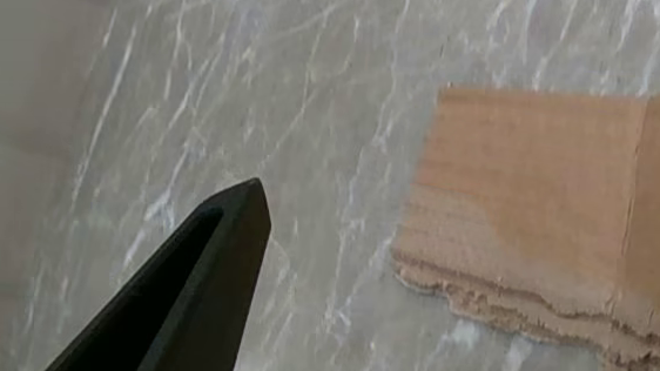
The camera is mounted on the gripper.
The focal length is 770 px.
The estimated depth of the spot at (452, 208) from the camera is 19.4 cm.
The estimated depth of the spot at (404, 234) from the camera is 20.5 cm.
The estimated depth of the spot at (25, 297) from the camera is 38.5 cm.
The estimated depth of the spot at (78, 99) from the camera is 40.9 cm.
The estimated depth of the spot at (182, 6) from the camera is 35.5 cm.
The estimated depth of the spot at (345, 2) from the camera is 26.2 cm.
